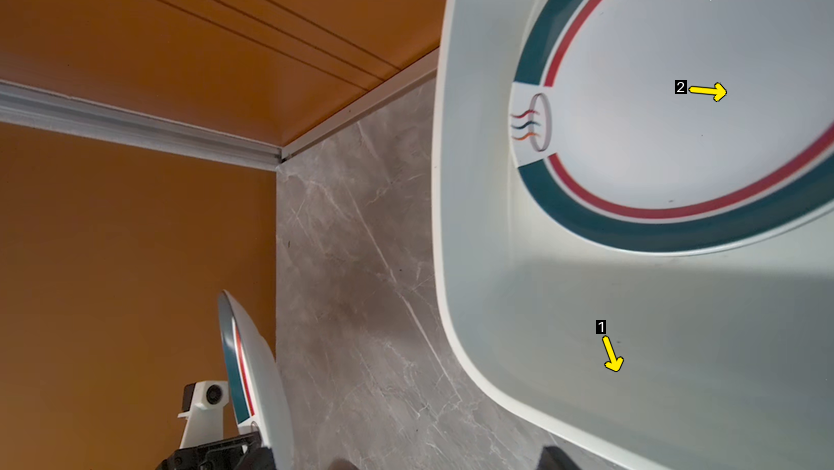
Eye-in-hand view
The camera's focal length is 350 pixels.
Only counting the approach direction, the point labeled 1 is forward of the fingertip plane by 12.1 centimeters.
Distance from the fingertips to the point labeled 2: 24.0 centimeters.
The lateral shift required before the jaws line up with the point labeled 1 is 14.9 centimeters to the right.
